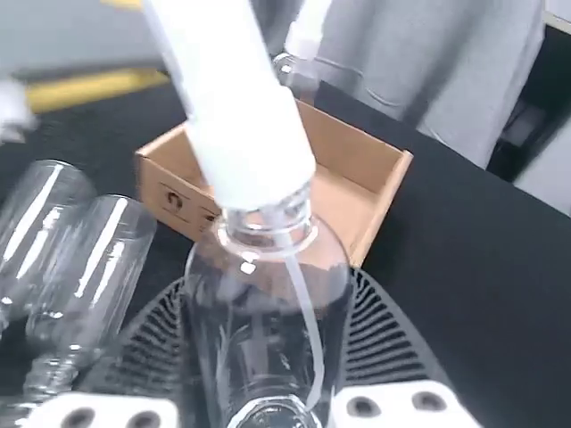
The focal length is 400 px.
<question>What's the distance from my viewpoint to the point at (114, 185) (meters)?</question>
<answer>Approx. 0.305 meters</answer>
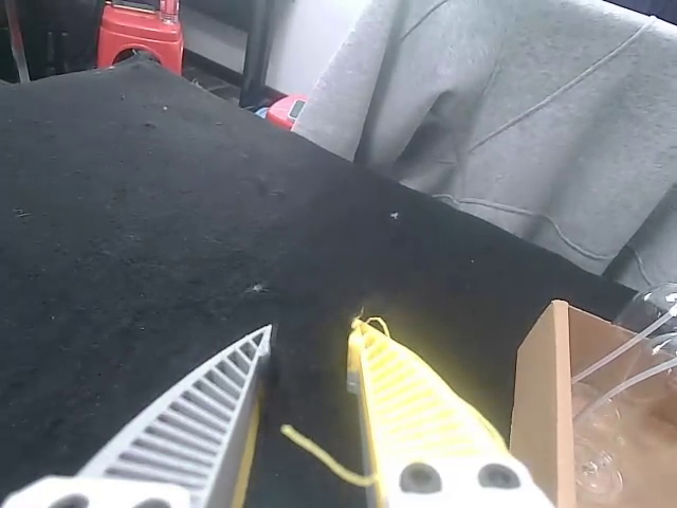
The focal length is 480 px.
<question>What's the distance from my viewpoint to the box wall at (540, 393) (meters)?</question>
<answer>Approx. 0.251 meters</answer>
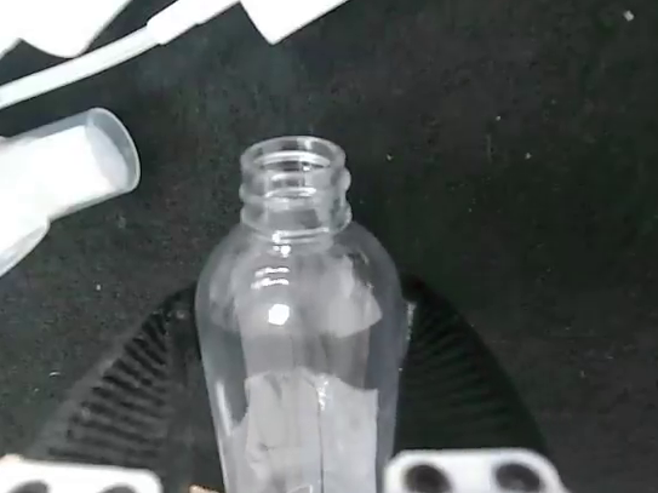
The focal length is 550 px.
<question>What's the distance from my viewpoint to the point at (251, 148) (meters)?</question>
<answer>Approx. 0.113 meters</answer>
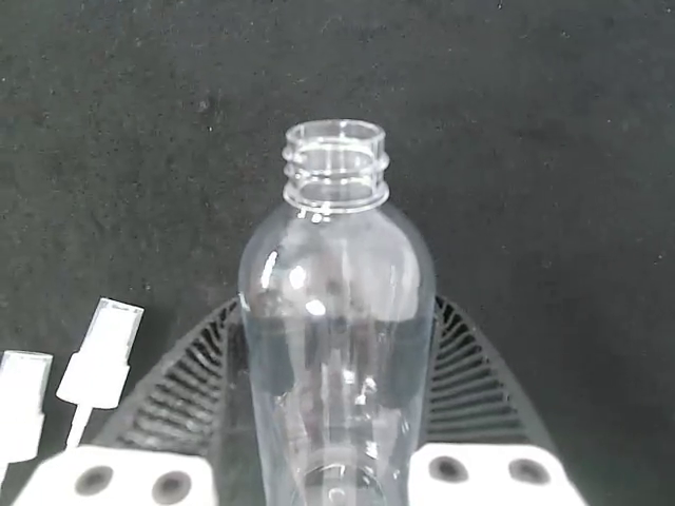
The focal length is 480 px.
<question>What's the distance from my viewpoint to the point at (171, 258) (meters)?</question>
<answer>Approx. 0.210 meters</answer>
